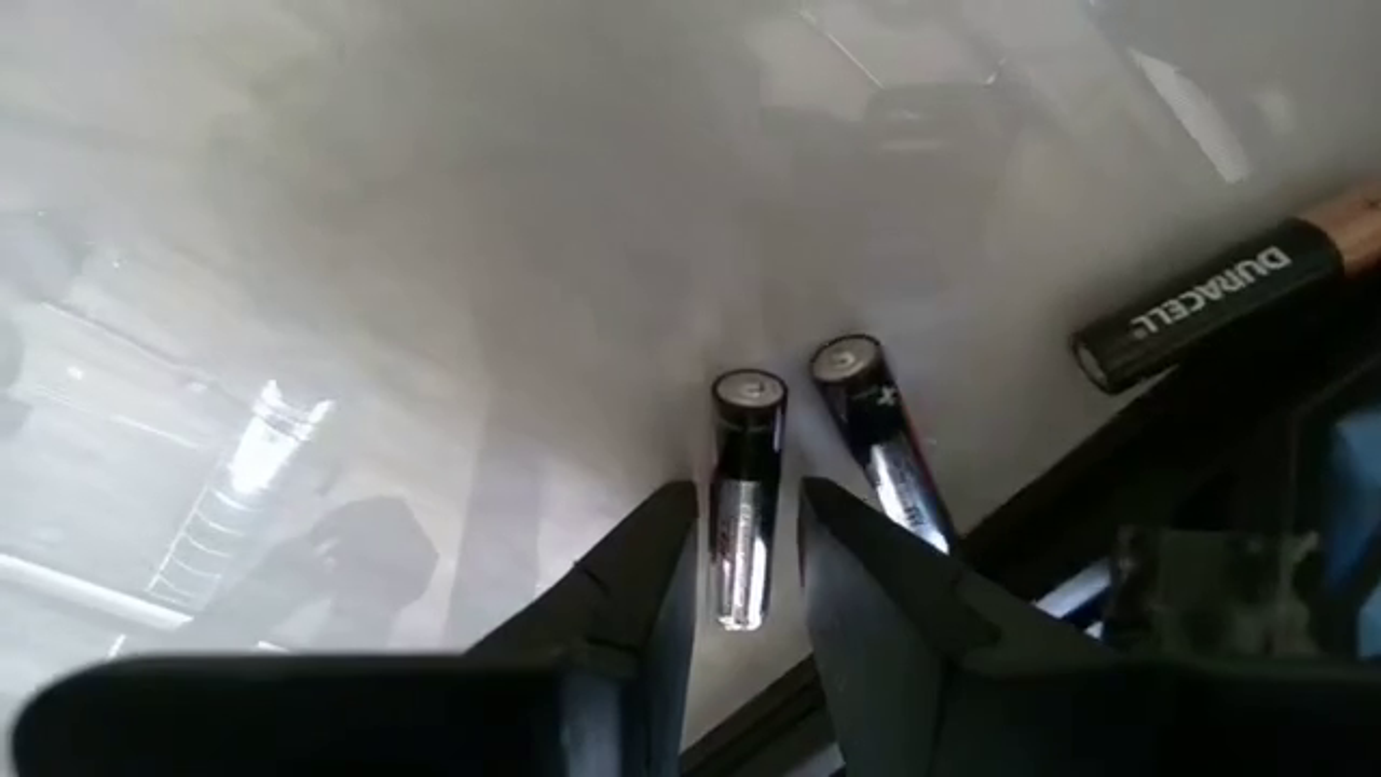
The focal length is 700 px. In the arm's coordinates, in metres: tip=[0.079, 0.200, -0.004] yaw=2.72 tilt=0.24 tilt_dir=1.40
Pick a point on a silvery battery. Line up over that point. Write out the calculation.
Silvery battery: pixel (739, 519)
Spot straight below the gripper: (755, 507)
Error right in the image: about -0.003 m
Error up in the image: about -0.001 m
Image right, in the arm's axes = (cos(yaw), sin(yaw)) = (cos(2.72), sin(2.72)) = (-0.912, 0.409)
Image up, in the arm's axes = (-sin(yaw), cos(yaw)) = (-0.409, -0.912)
Move = error right * image right + error up * image up = -0.003 * (-0.912, 0.409) + (-0.001) * (-0.409, -0.912) = (0.003, 0.000) m
Target = tip + move = (0.079, 0.200) + (0.003, 0.000) = (0.082, 0.200) m
Distance to move = sqrt(0.003^2 + 0.000^2) = 0.003 m
Lined up before moving (within 0.02 m)? 0.003 < 0.02, so yes
